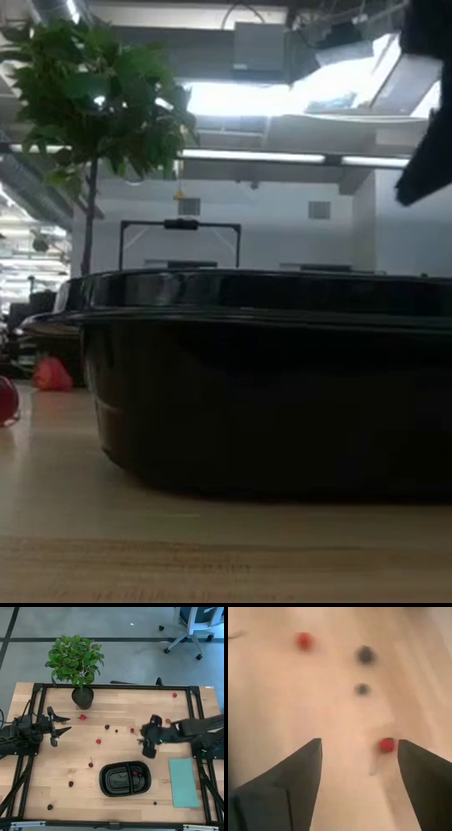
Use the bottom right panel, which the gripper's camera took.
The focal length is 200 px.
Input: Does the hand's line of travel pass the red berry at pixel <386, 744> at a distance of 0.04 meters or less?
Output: No.
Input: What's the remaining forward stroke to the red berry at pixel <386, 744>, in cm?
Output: Around 13.2 centimeters.
